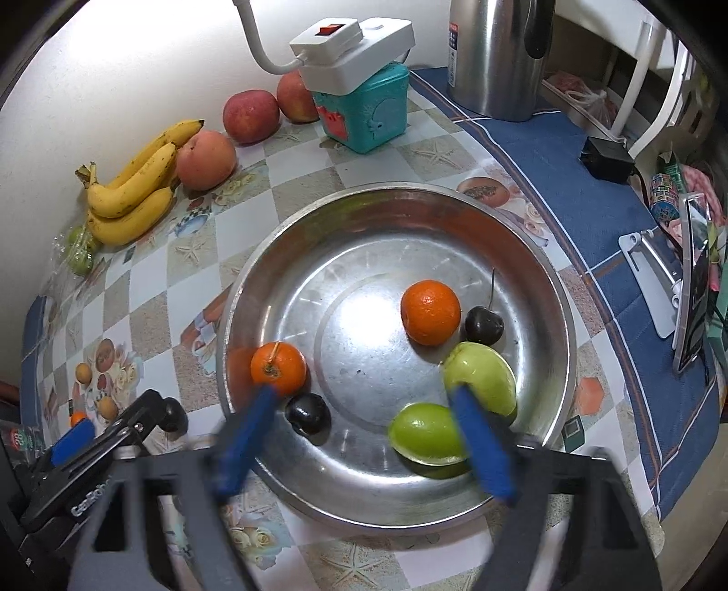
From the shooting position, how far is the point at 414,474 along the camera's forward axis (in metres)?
0.158

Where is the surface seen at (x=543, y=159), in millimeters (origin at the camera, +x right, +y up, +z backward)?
(201, 169, -226)

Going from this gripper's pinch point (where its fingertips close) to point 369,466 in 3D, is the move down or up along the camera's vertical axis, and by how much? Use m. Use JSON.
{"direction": "down", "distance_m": 0.064}

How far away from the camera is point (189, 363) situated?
20.2 cm

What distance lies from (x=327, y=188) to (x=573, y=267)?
22.9 centimetres

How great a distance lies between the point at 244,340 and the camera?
0.592 ft

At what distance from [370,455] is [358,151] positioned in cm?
26.8

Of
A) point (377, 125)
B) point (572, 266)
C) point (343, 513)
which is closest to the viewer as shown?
point (343, 513)

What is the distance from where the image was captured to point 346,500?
0.467 feet

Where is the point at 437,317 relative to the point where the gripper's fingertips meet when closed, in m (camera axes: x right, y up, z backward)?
(0.041, 0.034, -0.026)

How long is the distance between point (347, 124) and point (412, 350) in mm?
208

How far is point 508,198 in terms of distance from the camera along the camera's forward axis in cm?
21.3

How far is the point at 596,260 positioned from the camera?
18.4 cm

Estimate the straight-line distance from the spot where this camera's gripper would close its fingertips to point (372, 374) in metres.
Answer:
0.054

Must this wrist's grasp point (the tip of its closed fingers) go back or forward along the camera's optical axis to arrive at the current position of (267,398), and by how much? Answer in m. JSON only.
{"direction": "back", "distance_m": 0.034}

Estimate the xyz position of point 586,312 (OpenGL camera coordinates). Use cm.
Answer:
(17.9, 0.0, -17.1)

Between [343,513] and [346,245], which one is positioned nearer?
[343,513]

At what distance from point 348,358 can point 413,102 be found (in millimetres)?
321

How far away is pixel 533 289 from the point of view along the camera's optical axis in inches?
6.51

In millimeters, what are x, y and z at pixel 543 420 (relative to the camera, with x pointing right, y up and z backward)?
(110, -66, -135)

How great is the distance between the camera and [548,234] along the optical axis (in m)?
0.196

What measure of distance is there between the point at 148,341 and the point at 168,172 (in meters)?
0.203

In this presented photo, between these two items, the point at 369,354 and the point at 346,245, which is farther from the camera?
the point at 346,245

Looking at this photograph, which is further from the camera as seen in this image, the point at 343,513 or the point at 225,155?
the point at 225,155

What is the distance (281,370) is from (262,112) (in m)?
0.292

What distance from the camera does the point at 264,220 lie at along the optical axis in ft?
0.774

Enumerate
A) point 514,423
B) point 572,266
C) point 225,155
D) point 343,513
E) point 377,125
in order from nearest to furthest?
point 343,513 → point 514,423 → point 572,266 → point 377,125 → point 225,155
